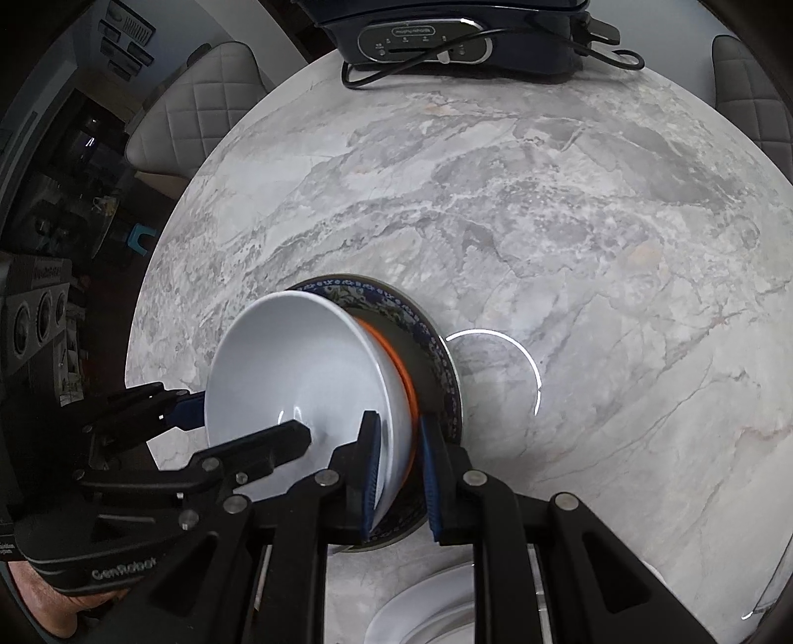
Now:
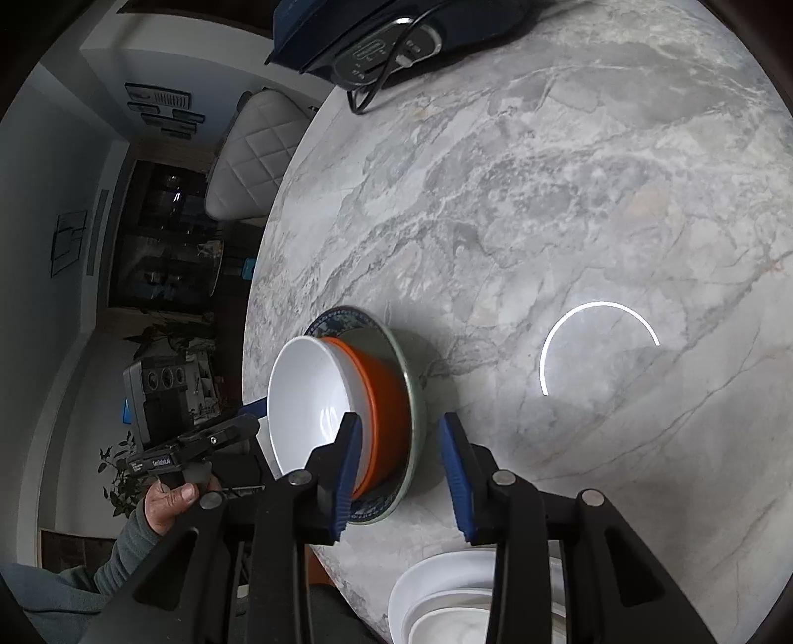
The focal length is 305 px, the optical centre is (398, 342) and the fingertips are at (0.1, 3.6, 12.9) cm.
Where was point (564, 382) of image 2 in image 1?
[572, 388]
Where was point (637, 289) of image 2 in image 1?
[633, 319]
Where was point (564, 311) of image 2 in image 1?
[575, 326]
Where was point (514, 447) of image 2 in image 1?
[522, 449]
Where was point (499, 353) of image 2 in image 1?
[510, 357]
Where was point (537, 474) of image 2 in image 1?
[543, 473]
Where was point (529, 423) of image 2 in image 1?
[537, 426]
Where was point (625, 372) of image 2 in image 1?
[622, 383]
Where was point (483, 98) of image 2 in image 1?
[510, 120]
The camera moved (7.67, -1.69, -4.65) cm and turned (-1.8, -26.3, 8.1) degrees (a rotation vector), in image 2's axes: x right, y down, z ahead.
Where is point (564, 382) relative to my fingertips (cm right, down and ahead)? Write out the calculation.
Same point in image 1: (572, 388)
Lens distortion: too large to triangulate
Estimated depth ~ 14.1 cm
Right of the camera ~ 8.7 cm
Down from the camera ~ 2.1 cm
Offset = (right, down, depth) - fingertips = (8.7, 2.1, 14.1) - (0.1, 3.6, 12.9) = (8.6, -1.5, 1.2) cm
Between the fingers? no
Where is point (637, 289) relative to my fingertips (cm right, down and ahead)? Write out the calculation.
Same point in image 1: (633, 319)
Lens distortion: too large to triangulate
Estimated depth ~ 11.4 cm
Right of the camera ~ 11.8 cm
Down from the camera ~ -2.7 cm
Offset = (right, down, depth) - fingertips = (11.8, -2.7, 11.4) - (0.1, 3.6, 12.9) = (11.7, -6.3, -1.5) cm
Between the fingers? no
